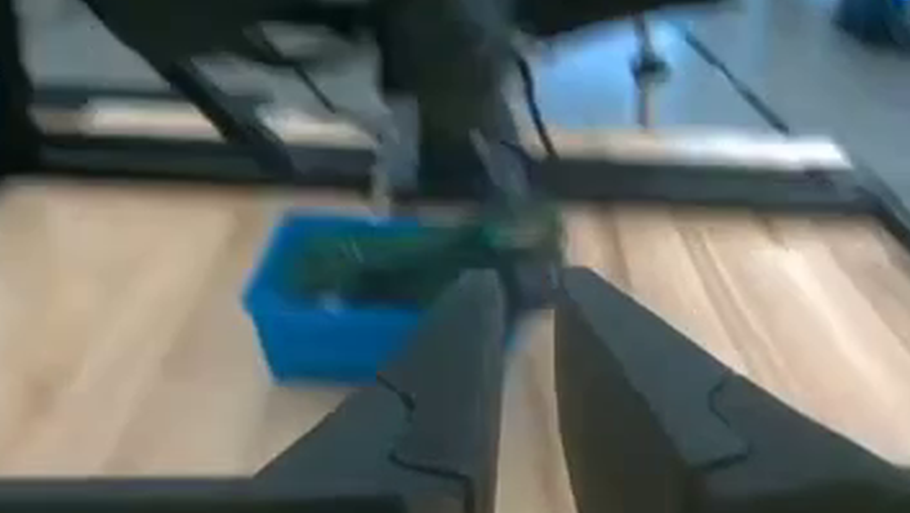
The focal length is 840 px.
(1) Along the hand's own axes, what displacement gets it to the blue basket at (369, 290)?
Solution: Left 0.057 m, down 0.173 m, forward 0.308 m
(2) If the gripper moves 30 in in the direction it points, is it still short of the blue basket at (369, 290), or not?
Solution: No
